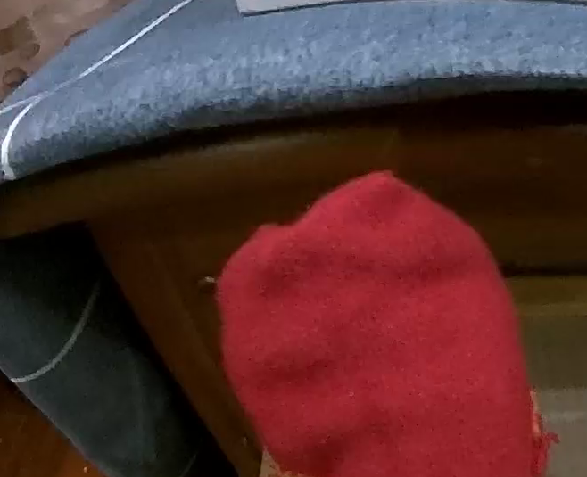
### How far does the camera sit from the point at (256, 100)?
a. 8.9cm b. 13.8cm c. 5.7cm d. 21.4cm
a

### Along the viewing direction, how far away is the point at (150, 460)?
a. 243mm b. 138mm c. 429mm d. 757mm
a

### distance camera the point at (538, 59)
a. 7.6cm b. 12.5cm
a

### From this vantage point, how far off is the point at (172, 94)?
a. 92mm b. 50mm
a

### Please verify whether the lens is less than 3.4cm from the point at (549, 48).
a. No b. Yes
a

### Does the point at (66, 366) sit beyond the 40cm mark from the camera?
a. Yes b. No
b

